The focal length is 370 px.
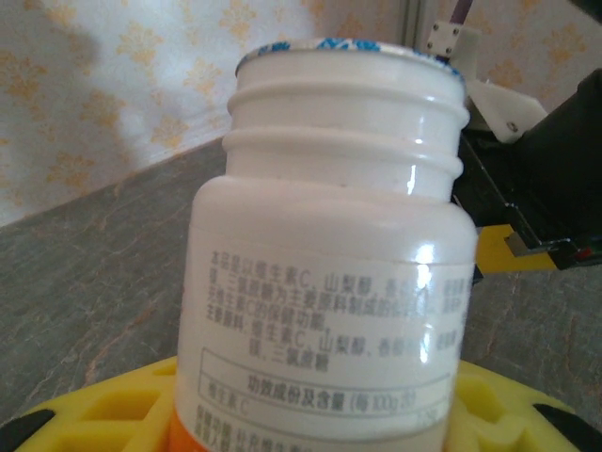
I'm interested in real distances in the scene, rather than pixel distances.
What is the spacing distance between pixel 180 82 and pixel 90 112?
0.410ft

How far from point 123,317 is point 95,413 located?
1.060ft

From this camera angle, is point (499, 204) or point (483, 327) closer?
point (499, 204)

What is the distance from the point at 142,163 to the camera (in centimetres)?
54.6

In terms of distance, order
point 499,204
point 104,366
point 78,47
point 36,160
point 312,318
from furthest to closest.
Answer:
point 36,160, point 78,47, point 104,366, point 499,204, point 312,318

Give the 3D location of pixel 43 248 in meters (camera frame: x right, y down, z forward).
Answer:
(-0.300, 0.025, 0.435)

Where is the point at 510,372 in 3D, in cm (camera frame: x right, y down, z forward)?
(16.7, 11.4, 28.7)

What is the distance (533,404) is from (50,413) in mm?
79

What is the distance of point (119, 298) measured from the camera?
372 mm

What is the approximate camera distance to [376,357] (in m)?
0.050

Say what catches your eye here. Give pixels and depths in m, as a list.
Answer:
- white pill bottle (329, 282): 0.049 m

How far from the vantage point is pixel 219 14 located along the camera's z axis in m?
0.504

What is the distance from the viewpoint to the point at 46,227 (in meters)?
0.464

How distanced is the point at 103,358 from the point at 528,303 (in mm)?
381

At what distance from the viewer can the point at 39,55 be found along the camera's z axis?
411mm

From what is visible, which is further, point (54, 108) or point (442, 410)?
point (54, 108)

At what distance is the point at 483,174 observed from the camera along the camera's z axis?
0.152m

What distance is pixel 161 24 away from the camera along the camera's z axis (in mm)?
468
